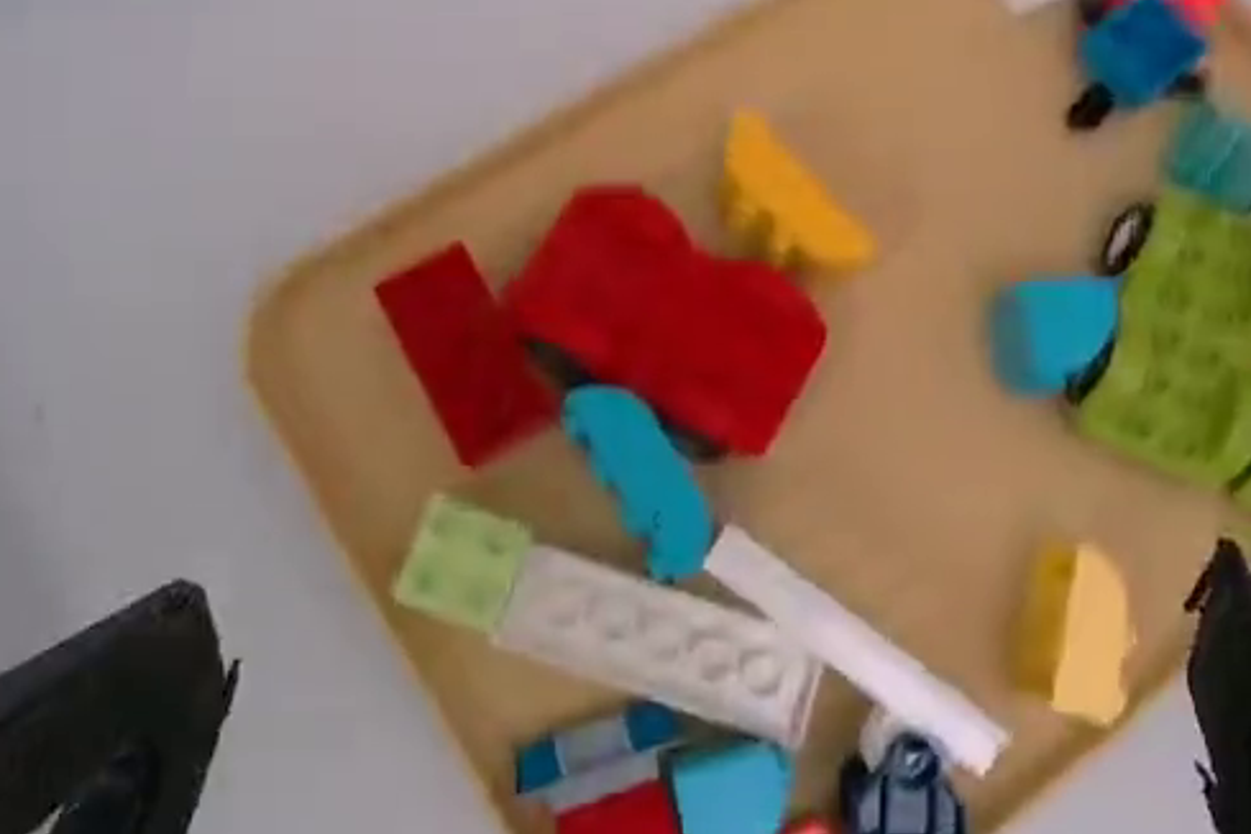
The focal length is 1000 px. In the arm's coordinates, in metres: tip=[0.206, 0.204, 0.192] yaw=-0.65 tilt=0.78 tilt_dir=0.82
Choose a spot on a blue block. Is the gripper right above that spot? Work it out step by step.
Blue block: pixel (635, 459)
Where the gripper would land: (640, 610)
Offset right in the picture ≈ -0.003 m
Offset up in the picture ≈ 0.042 m
Picture right, in the arm's axes = (cos(yaw), sin(yaw)) = (cos(-0.65), sin(-0.65)) = (0.796, -0.605)
Picture up, in the arm's axes = (-sin(yaw), cos(yaw)) = (0.605, 0.796)
Move = offset right × picture right + offset up × picture up = -0.003 × (0.796, -0.605) + 0.042 × (0.605, 0.796) = (0.023, 0.035) m
Target = tip + move = (0.206, 0.204) + (0.023, 0.035) = (0.229, 0.239) m
Length of the move = √(0.023² + 0.035²) = 0.042 m
Lined up (within 0.02 m)? 0.042 ≥ 0.02, so no
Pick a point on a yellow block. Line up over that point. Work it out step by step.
Yellow block: pixel (781, 211)
Where the gripper would land: (640, 610)
Offset right in the picture ≈ 0.042 m
Offset up in the picture ≈ 0.121 m
Picture right, in the arm's axes = (cos(yaw), sin(yaw)) = (cos(-0.65), sin(-0.65)) = (0.796, -0.605)
Picture up, in the arm's axes = (-sin(yaw), cos(yaw)) = (0.605, 0.796)
Move = offset right × picture right + offset up × picture up = 0.042 × (0.796, -0.605) + 0.121 × (0.605, 0.796) = (0.107, 0.071) m
Target = tip + move = (0.206, 0.204) + (0.107, 0.071) = (0.313, 0.275) m
Length of the move = √(0.107² + 0.071²) = 0.128 m
Already lined up (within 0.02 m)? 0.128 ≥ 0.02, so no
